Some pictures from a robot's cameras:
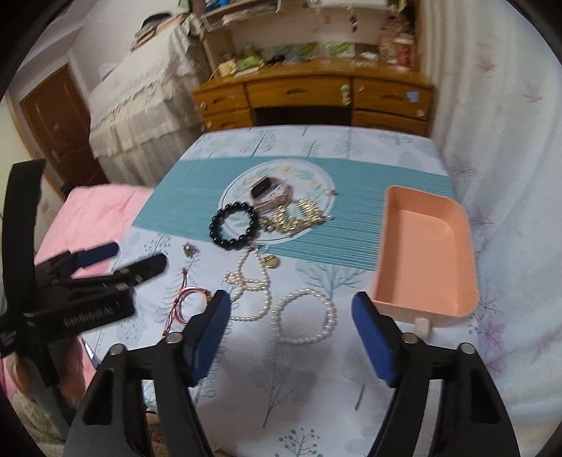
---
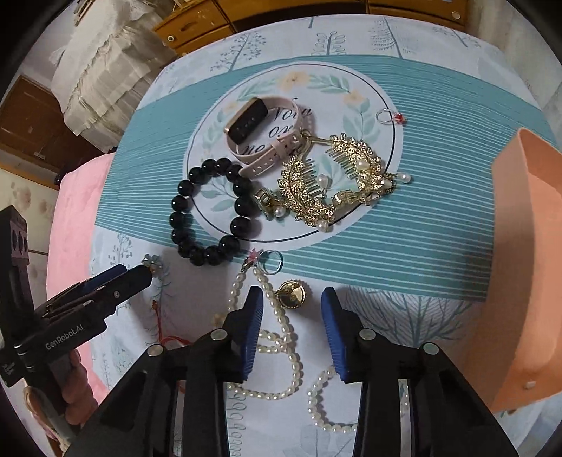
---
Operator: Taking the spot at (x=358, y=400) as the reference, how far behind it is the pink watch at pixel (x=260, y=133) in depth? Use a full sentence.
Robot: The depth of the pink watch at pixel (x=260, y=133) exceeds that of the spot at (x=358, y=400) by 6.0cm.
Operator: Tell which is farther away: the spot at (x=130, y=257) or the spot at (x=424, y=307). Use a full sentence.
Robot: Of the spot at (x=130, y=257) and the spot at (x=424, y=307), the one with the larger depth is the spot at (x=130, y=257).
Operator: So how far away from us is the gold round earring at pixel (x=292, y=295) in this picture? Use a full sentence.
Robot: The camera is separated from the gold round earring at pixel (x=292, y=295) by 13.9cm.
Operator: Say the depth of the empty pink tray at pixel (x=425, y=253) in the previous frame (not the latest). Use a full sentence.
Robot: From where the picture was taken, the empty pink tray at pixel (x=425, y=253) in the previous frame (not the latest) is about 25.7cm away.
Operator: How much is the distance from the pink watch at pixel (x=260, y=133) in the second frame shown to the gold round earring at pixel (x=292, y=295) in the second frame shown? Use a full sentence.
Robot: The vector from the pink watch at pixel (x=260, y=133) in the second frame shown to the gold round earring at pixel (x=292, y=295) in the second frame shown has a length of 13.7cm.
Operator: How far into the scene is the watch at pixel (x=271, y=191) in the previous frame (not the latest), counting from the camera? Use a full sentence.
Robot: The watch at pixel (x=271, y=191) in the previous frame (not the latest) sits 37.6cm from the camera.
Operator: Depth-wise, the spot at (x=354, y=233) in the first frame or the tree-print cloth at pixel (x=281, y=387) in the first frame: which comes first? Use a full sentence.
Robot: Of the spot at (x=354, y=233) in the first frame and the tree-print cloth at pixel (x=281, y=387) in the first frame, the one in front from the camera's view is the tree-print cloth at pixel (x=281, y=387) in the first frame.
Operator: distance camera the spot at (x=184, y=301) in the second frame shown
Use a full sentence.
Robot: The spot at (x=184, y=301) in the second frame shown is at a depth of 16.7cm.
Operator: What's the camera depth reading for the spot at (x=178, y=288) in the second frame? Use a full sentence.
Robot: The spot at (x=178, y=288) in the second frame lies at roughly 17.1cm from the camera.
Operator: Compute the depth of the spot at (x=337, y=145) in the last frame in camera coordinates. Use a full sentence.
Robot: The depth of the spot at (x=337, y=145) in the last frame is 14.4cm.
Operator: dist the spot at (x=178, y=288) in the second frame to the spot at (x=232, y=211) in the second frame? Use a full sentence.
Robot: In the real scene, the spot at (x=178, y=288) in the second frame and the spot at (x=232, y=211) in the second frame are separated by 8.4cm, point to point.
